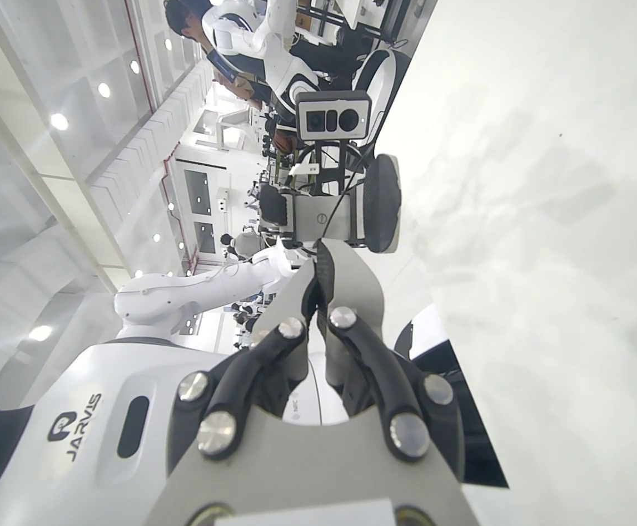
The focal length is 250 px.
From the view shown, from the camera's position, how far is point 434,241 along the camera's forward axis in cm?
31.9

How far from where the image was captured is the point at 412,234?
14.52 inches

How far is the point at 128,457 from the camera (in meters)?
0.33

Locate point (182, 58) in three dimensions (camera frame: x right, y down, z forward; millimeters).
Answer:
(-2631, -3991, 4881)

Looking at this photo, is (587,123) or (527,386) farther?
(527,386)

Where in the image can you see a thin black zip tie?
(332, 216)

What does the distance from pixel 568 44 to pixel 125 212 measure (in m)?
5.29

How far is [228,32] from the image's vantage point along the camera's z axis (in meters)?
1.13

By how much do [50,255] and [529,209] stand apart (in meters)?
5.17

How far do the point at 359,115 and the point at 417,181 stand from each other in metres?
0.19

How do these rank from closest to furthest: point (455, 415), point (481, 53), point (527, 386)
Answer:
point (455, 415)
point (527, 386)
point (481, 53)

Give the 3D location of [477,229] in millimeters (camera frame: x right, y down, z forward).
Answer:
(169, -35, 252)

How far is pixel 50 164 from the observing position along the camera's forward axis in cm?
303.1

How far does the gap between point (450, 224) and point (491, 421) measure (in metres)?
0.20

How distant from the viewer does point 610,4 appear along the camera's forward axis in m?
0.15

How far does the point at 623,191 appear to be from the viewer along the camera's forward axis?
0.480 feet

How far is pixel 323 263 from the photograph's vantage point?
11.3cm

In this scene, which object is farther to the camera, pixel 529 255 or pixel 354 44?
pixel 354 44
